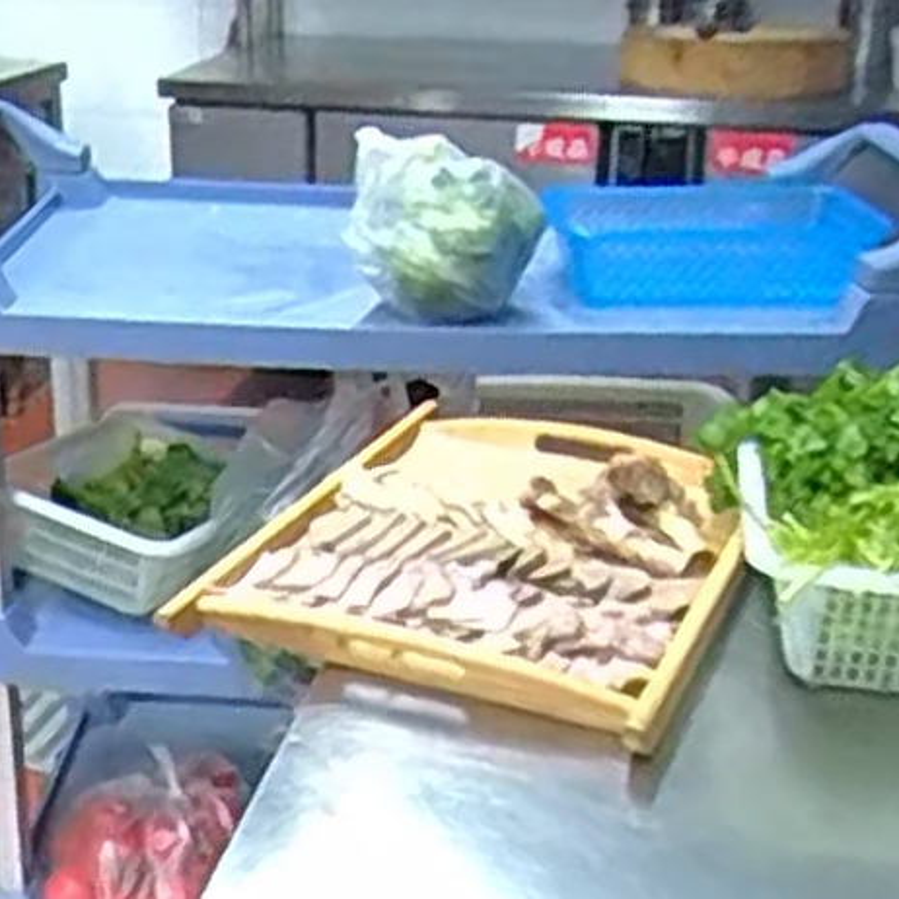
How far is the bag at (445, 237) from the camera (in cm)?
139.9
